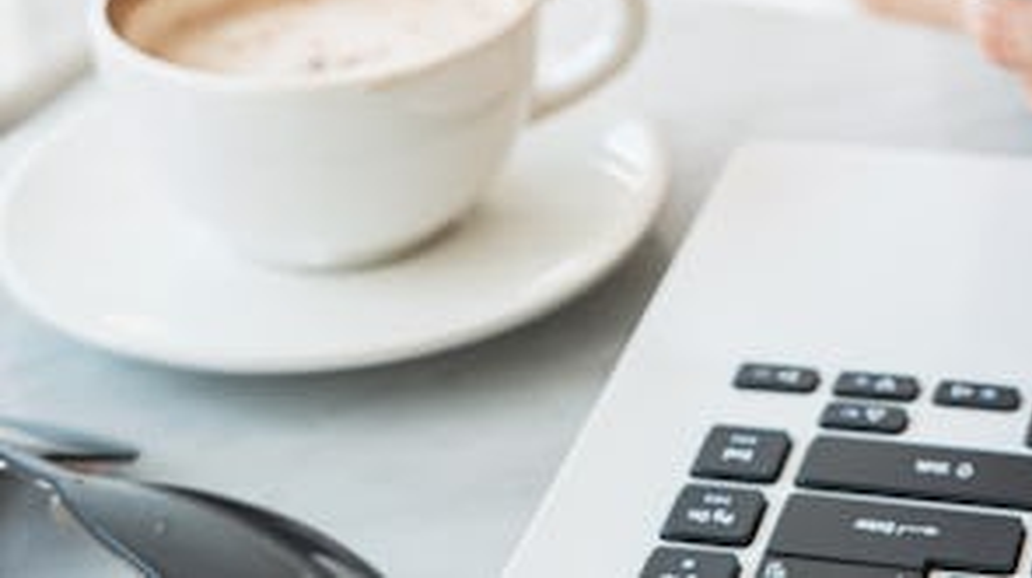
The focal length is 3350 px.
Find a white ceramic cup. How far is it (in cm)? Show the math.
Location: (337, 71)
Edges: (113, 99), (638, 36)
Size in pixels = √((638 − 113)² + (99 − 36)²) = 529 px
Real size ≈ 11.2 cm
Depth = focal length × real size / size in pixels = 3350 × 11.2 / 529 = 70.9 cm
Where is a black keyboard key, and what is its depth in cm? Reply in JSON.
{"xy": [949, 474], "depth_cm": 64.1}
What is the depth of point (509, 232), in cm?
73.9
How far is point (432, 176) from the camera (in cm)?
70.7
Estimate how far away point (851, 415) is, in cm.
65.8
